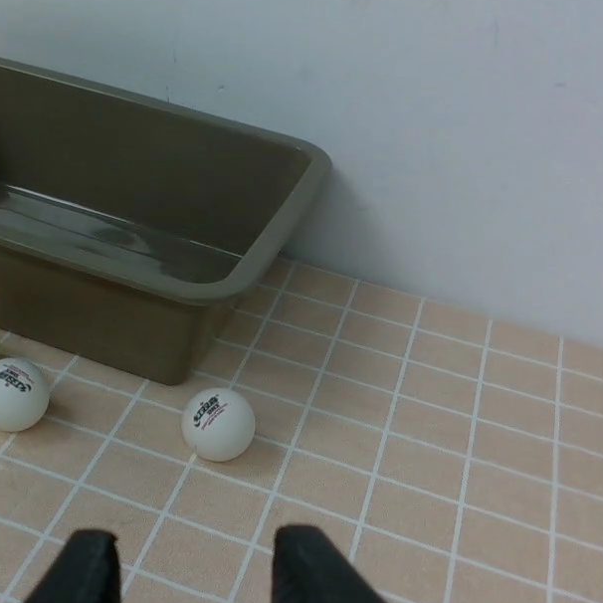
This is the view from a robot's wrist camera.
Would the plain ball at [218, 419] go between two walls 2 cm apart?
No
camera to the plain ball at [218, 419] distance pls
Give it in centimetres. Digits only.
47
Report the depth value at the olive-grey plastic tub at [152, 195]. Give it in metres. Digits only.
0.68
